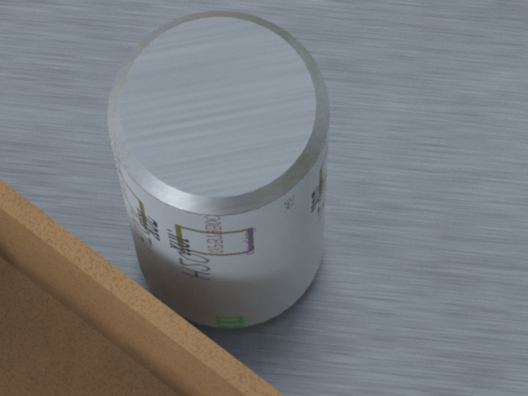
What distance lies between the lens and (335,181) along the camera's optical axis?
0.696m

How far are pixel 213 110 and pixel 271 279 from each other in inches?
3.20

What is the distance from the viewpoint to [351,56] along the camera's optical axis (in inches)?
28.08

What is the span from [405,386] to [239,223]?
124 millimetres

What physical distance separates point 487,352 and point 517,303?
0.021 m

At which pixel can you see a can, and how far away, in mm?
(223, 165), 568 mm

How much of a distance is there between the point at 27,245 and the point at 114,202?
2.61 inches

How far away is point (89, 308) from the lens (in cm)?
64.9

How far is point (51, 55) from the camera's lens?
715 millimetres

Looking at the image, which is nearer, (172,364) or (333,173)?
(172,364)

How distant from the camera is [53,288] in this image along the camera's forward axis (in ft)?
2.181

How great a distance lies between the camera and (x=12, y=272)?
0.682m

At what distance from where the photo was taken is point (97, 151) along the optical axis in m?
0.701

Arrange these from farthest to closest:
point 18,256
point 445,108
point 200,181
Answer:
point 445,108, point 18,256, point 200,181

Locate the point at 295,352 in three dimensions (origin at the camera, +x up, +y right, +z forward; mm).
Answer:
(-54, 11, 674)

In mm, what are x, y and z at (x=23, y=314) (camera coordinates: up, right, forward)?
(-41, -84, 677)

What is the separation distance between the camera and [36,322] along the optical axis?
676mm

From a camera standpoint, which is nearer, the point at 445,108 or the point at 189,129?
the point at 189,129
